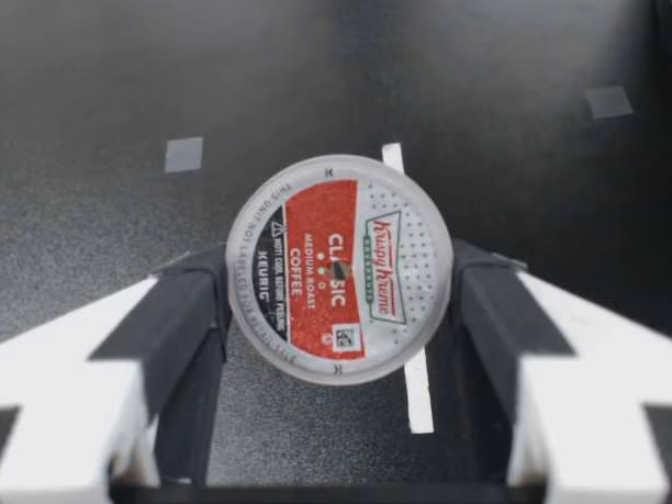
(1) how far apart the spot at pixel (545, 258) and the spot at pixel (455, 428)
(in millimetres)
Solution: Approx. 87 mm
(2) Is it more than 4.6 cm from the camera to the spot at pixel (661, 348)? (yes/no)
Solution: Yes
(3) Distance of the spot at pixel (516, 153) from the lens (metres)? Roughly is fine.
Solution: Approx. 0.34 m
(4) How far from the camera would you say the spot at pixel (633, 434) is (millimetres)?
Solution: Approx. 60 mm
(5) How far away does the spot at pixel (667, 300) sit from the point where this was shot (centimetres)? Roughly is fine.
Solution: Approx. 28 cm
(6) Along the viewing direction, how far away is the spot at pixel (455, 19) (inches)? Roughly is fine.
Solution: Approx. 16 in
